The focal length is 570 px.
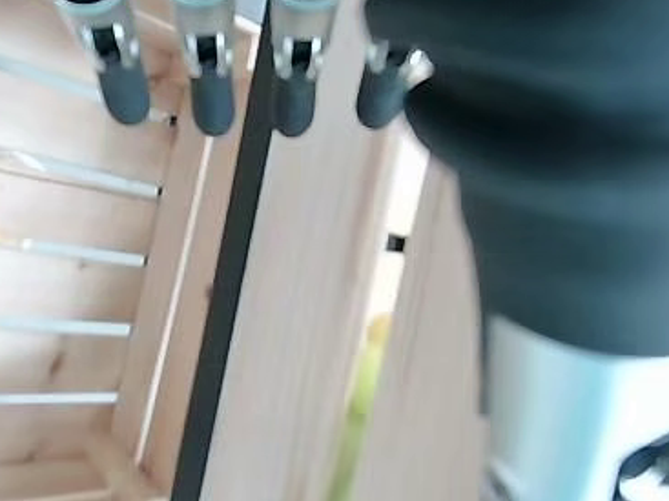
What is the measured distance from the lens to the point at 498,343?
0.278 feet

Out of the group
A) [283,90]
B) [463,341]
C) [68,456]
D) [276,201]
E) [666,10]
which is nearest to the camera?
[666,10]

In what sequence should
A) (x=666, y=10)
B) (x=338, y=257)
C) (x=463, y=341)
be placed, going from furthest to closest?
1. (x=338, y=257)
2. (x=463, y=341)
3. (x=666, y=10)

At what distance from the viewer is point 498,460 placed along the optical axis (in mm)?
94

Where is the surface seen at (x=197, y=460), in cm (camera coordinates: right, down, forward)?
(-6.4, 9.8, 25.5)

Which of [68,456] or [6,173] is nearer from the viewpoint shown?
[6,173]

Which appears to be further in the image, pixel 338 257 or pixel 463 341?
pixel 338 257

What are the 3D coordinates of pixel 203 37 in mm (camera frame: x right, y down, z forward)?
(-34, -54, 147)

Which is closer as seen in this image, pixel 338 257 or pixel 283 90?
pixel 283 90

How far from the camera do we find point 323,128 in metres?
0.247

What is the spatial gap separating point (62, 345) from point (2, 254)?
0.308 feet

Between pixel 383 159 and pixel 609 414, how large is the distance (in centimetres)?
15.6

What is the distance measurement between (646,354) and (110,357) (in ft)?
1.651

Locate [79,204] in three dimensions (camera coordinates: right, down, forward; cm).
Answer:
(-21.9, -3.9, 47.4)

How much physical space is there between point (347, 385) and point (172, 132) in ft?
1.251

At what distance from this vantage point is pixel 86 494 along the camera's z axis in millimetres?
434

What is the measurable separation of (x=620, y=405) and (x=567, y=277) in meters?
0.021

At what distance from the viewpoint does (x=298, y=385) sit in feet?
0.753

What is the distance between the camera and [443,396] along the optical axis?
19.2cm

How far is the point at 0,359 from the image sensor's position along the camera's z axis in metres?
0.442

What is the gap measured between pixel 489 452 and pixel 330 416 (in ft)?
0.420

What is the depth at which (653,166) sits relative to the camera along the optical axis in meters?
0.061

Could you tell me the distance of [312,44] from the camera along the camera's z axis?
0.495 ft
